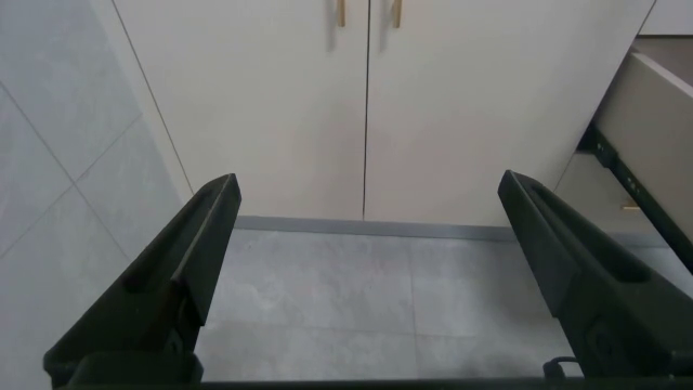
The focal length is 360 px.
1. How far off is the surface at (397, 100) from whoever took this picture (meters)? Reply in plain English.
The surface at (397, 100) appears at a camera distance of 0.649 m.
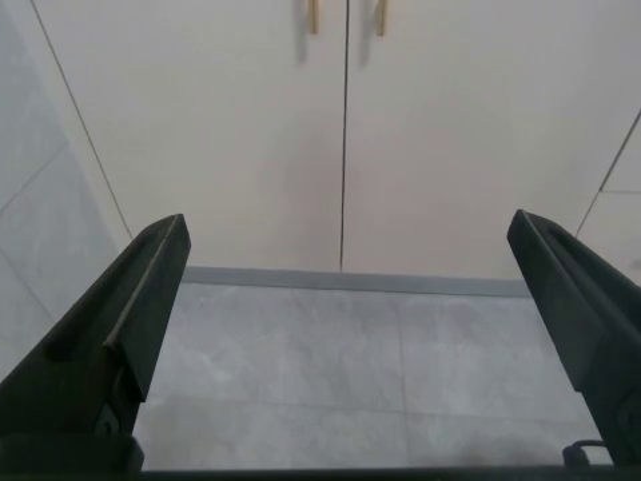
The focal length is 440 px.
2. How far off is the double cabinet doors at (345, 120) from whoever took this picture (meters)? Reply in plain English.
The double cabinet doors at (345, 120) appears at a camera distance of 0.654 m.
